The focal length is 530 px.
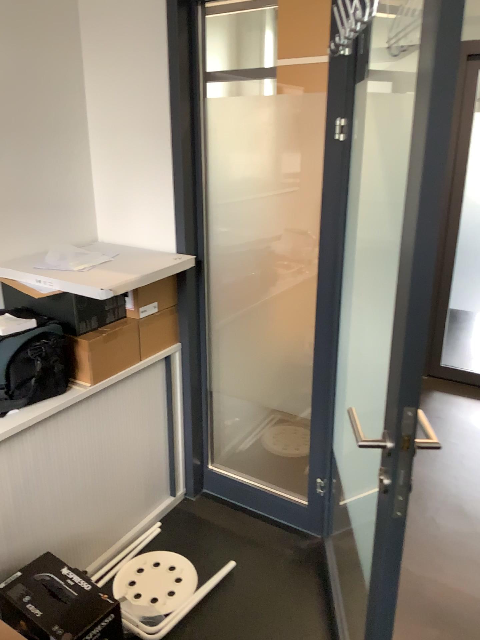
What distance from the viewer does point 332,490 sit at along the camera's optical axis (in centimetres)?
207

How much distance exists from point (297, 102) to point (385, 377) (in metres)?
1.17

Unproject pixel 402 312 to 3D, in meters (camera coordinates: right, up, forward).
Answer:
(0.30, 0.00, 0.96)

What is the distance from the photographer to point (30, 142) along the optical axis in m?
1.97

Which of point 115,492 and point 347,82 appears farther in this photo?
point 115,492

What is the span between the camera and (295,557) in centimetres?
211

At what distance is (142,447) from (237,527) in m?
0.54

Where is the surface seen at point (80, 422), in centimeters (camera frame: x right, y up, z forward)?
(-56, -39, 186)

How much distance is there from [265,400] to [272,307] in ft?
1.38

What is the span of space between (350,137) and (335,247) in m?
0.36

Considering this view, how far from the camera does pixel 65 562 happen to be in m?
1.89

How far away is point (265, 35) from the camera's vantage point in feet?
9.97

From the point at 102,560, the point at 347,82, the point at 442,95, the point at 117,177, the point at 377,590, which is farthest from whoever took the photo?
the point at 117,177

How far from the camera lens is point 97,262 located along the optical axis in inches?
78.8

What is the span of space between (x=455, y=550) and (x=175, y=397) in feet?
4.30

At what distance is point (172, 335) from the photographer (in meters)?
2.21

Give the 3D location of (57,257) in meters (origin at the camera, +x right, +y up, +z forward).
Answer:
(-0.71, 0.22, 2.06)

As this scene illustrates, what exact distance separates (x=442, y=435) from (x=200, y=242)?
6.03 feet

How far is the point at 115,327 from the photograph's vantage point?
192 cm

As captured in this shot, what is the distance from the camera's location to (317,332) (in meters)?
1.99

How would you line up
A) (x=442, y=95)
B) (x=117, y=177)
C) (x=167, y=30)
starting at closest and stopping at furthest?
(x=442, y=95) < (x=167, y=30) < (x=117, y=177)

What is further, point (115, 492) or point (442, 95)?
point (115, 492)

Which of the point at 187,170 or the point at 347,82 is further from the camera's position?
the point at 187,170
